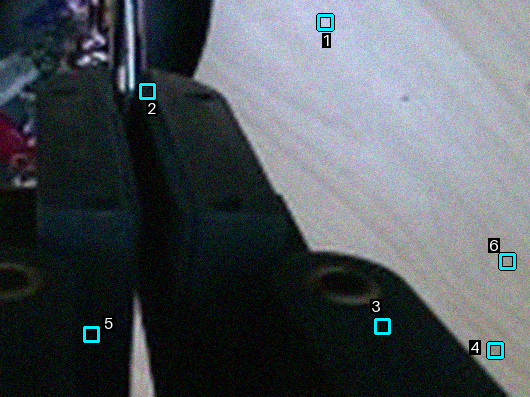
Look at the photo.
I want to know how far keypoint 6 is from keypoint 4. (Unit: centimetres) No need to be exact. ~4 cm
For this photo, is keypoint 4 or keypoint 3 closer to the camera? The nearer one is keypoint 3.
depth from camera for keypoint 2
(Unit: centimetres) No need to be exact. About 11 cm.
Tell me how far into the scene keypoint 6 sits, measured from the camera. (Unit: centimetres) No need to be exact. Roughly 39 cm.
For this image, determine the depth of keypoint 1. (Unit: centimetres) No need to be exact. I'd say 35 cm.
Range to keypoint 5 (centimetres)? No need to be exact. The depth is 8 cm.
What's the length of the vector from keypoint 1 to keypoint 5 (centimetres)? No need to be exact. Straight line: 28 cm.
